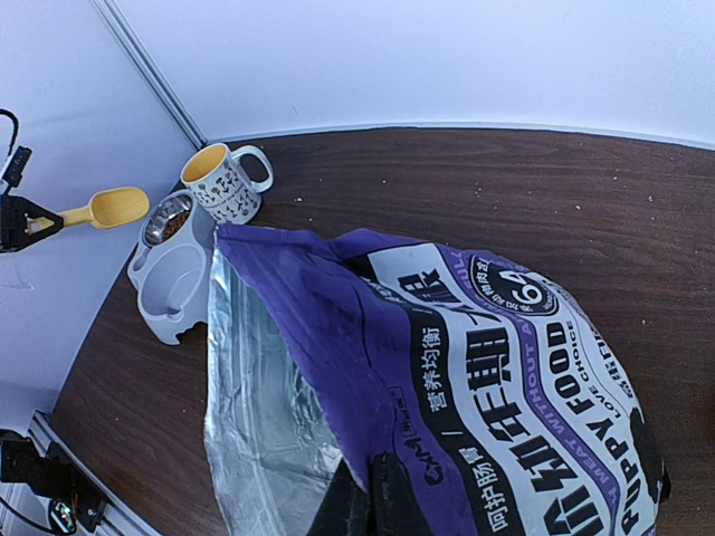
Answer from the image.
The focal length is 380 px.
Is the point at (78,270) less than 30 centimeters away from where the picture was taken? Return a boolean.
False

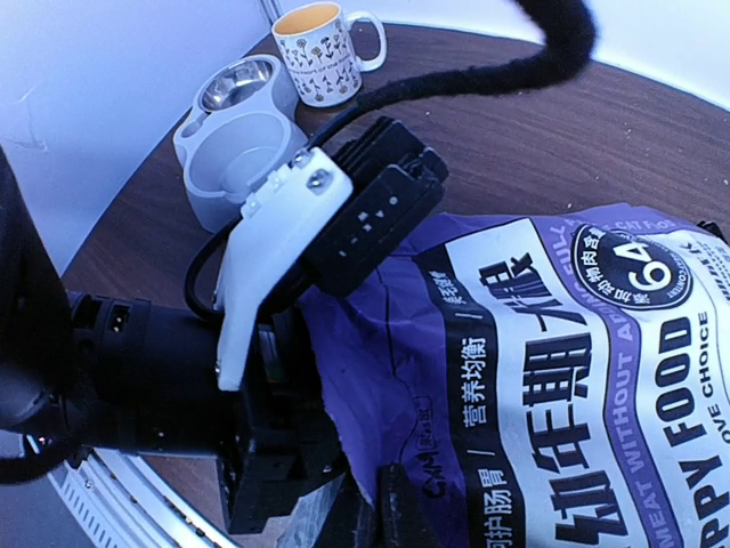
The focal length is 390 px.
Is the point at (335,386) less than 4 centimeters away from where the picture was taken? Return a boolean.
False

